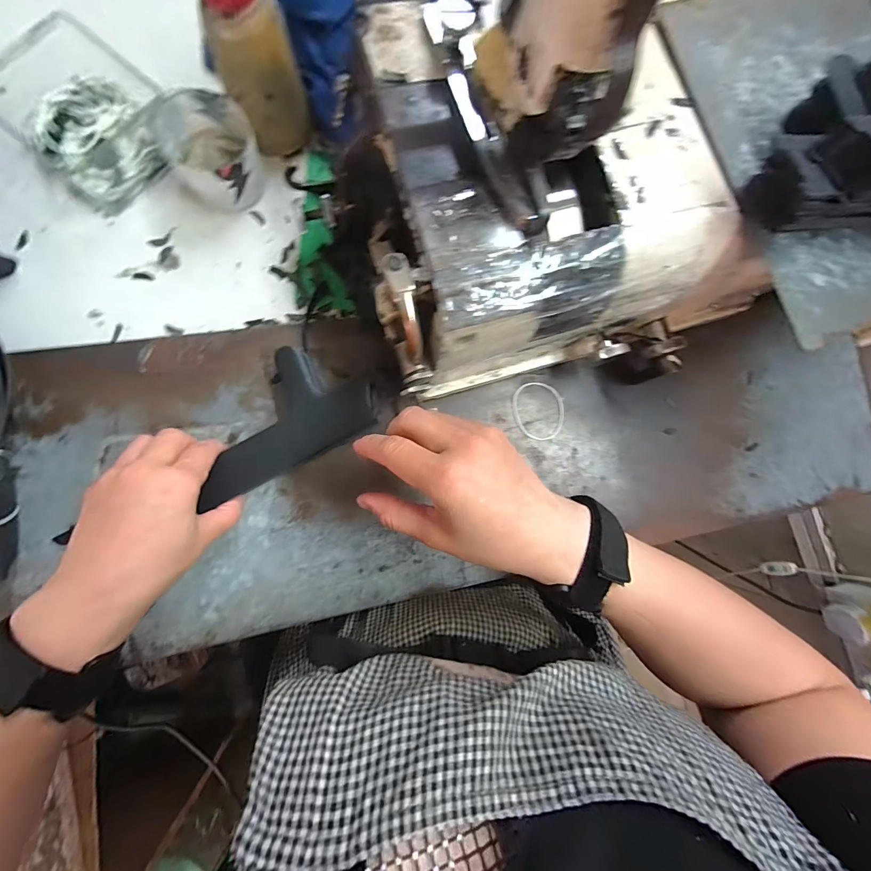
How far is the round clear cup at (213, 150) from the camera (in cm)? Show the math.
Edge pixels: (177, 89), (247, 210)
Actual size ≈ 11.7 cm
Size in the image = √((247 - 177)² + (210 - 89)²) = 140 px
Focal length ≈ 400 px
Distance = focal length · actual size / size in the image = 400 · 11.7 / 140 = 33.4 cm
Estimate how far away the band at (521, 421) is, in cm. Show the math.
Edge pixels: (537, 381), (537, 441)
Actual size ≈ 5.6 cm
Size in the image = 441 - 381 = 60 px
Distance = focal length · actual size / size in the image = 400 · 5.6 / 60 = 37.3 cm
